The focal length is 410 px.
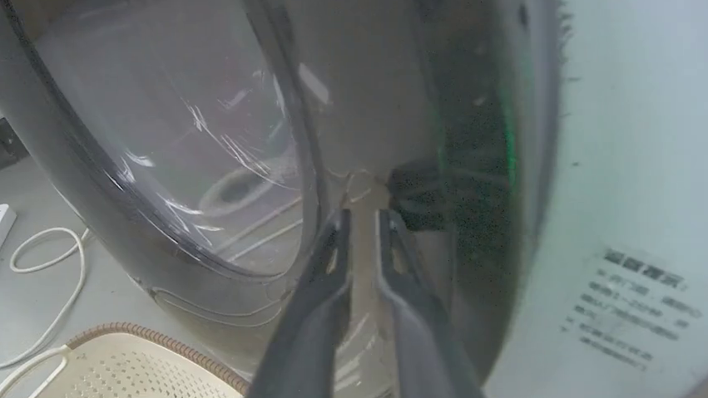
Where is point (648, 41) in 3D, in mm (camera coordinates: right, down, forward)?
(63, -34, 85)

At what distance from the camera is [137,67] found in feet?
1.007

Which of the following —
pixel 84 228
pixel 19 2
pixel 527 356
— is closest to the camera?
pixel 527 356

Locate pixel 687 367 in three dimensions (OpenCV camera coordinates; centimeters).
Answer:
(10.4, 5.3, 12.2)

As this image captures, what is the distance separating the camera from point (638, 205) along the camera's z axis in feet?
0.342

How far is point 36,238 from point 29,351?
0.294 meters

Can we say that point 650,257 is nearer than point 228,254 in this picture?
Yes

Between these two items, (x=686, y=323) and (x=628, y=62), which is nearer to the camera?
(x=628, y=62)

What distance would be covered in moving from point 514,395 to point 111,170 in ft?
1.168

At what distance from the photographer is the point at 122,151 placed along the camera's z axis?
351mm

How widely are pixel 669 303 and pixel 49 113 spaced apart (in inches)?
16.97

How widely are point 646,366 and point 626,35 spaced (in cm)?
10.8

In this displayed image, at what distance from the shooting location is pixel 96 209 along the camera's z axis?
0.366 meters

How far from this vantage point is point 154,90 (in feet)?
1.033

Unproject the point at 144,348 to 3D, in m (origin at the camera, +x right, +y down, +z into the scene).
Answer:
(-0.259, 0.185, 0.498)

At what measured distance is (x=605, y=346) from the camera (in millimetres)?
136

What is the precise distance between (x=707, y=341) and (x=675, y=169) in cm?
5.8

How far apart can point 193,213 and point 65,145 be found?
137 mm

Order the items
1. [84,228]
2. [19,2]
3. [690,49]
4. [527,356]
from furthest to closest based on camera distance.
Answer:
[84,228] → [19,2] → [527,356] → [690,49]

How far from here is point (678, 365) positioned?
0.404 ft

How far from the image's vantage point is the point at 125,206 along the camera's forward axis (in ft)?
1.173

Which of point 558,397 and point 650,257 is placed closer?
point 650,257

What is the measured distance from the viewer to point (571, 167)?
0.364 ft
